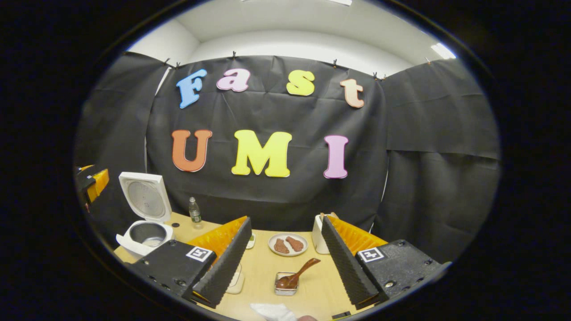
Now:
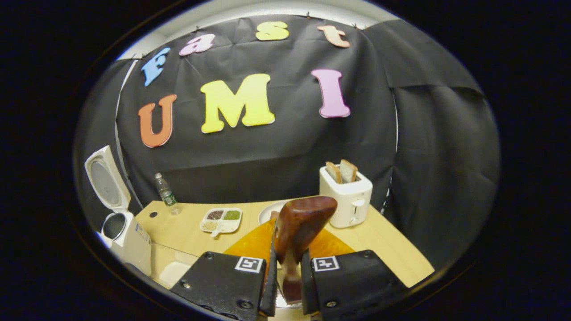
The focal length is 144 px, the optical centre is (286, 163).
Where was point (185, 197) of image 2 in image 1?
[206, 216]
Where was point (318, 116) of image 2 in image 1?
[322, 176]
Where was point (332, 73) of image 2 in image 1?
[340, 139]
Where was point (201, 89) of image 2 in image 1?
[235, 134]
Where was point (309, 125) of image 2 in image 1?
[314, 182]
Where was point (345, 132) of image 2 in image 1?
[340, 188]
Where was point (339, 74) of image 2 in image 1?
[346, 140]
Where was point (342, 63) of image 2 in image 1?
[353, 125]
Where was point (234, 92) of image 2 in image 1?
[262, 146]
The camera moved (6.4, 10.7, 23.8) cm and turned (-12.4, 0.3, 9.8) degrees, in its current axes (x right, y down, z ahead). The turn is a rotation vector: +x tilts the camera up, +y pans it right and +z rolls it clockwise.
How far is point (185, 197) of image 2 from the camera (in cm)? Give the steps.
In image 1: (206, 216)
Lens distortion: too large to triangulate
Estimated depth ≈ 62.5 cm
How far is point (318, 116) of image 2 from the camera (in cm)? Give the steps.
In image 1: (322, 176)
Lens distortion: too large to triangulate
Estimated depth ≈ 63.2 cm
